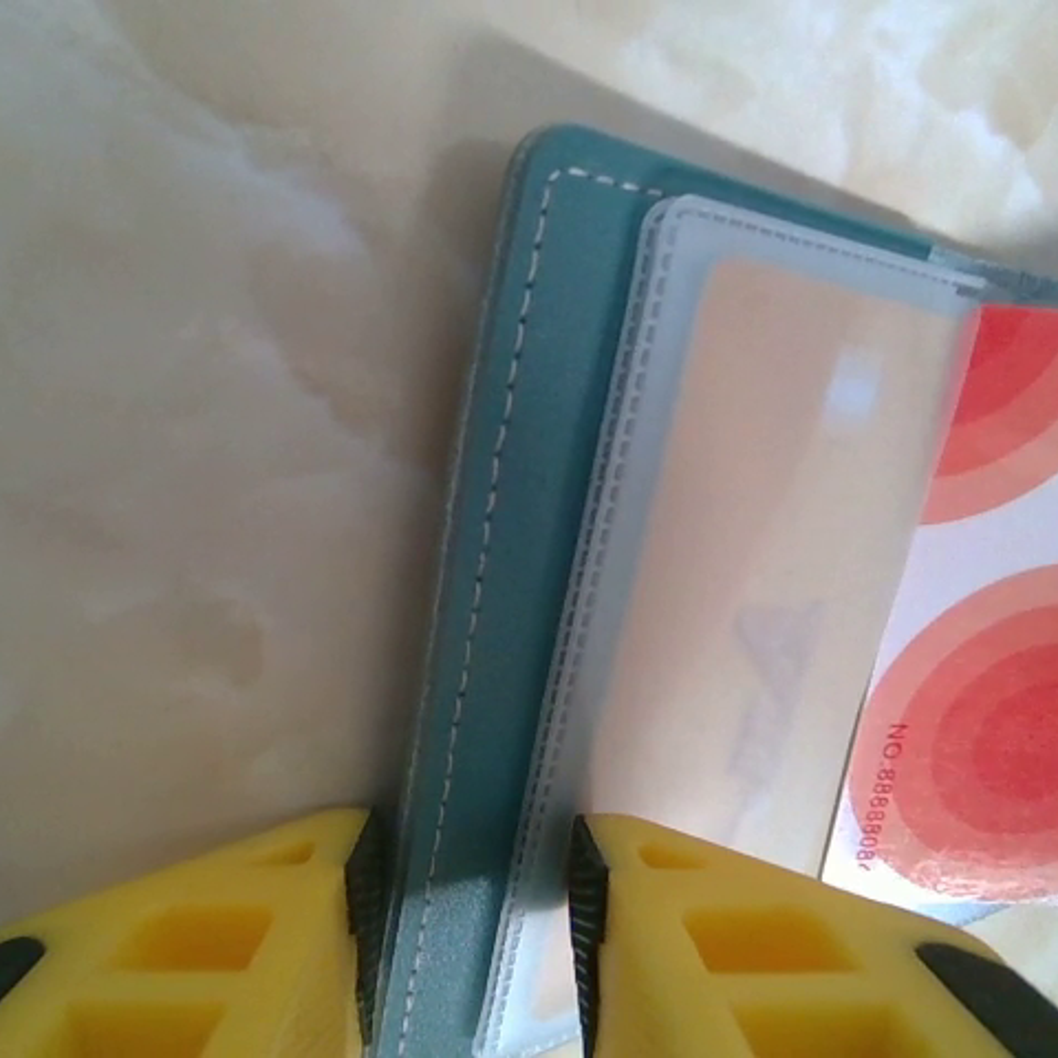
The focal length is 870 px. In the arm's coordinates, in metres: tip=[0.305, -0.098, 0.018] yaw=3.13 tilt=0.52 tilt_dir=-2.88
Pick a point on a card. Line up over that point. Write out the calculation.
Card: at (1039, 662)
Going straight down, the gripper lands at: (479, 852)
Gap right in the image ≈ 0.077 m
Gap up in the image ≈ 0.011 m
Image right, in the arm's axes = (cos(yaw), sin(yaw)) = (cos(3.13), sin(3.13)) = (-1.000, 0.012)
Image up, in the arm's axes = (-sin(yaw), cos(yaw)) = (-0.012, -1.000)
Move = gap right · image right + gap up · image up = 0.077 · (-1.000, 0.012) + 0.011 · (-0.012, -1.000) = (-0.077, -0.010) m
Target = tip + move = (0.305, -0.098) + (-0.077, -0.010) = (0.228, -0.108) m
Length of the move = √((-0.077)² + (-0.010)²) = 0.078 m
Lined up to begin with (within 0.02 m)? 0.078 ≥ 0.02, so no
